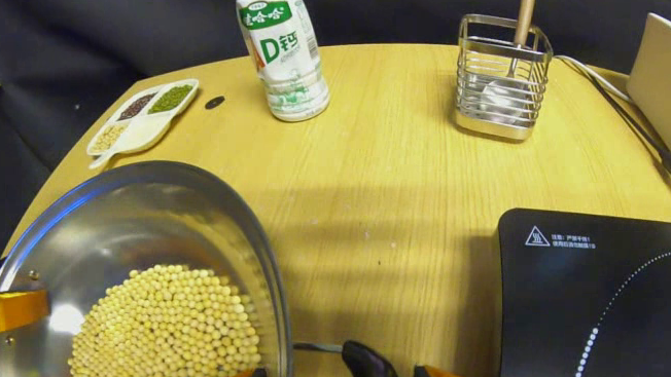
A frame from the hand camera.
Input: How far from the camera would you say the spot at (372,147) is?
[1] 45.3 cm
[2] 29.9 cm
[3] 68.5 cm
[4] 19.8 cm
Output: [2] 29.9 cm
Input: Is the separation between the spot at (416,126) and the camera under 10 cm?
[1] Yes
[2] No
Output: [2] No
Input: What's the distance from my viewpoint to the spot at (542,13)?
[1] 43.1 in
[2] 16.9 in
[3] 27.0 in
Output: [2] 16.9 in
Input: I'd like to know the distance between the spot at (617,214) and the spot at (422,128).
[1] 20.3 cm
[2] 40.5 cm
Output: [1] 20.3 cm
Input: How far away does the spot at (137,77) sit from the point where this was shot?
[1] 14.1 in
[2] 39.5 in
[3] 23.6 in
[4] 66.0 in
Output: [3] 23.6 in
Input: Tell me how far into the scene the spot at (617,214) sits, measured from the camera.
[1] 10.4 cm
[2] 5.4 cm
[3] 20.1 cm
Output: [3] 20.1 cm
